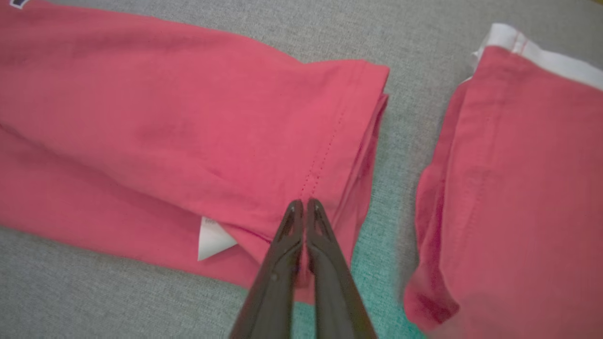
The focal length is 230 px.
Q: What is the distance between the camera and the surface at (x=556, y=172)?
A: Roughly 9.0 cm.
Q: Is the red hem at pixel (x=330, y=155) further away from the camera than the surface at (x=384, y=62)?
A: nope
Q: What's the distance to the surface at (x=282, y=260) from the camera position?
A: 7.2 cm from the camera.
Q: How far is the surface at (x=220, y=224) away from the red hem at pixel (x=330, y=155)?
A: 5.7 cm or so.
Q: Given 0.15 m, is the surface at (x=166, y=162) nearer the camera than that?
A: yep
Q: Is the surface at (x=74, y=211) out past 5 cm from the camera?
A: yep
